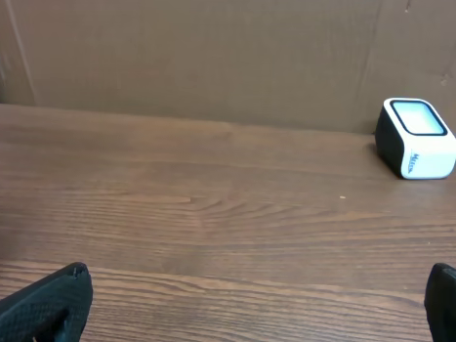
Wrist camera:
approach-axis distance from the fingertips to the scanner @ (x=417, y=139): 367 millimetres
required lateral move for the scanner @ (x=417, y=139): right
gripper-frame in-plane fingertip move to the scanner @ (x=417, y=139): right 241 millimetres, down 93 millimetres
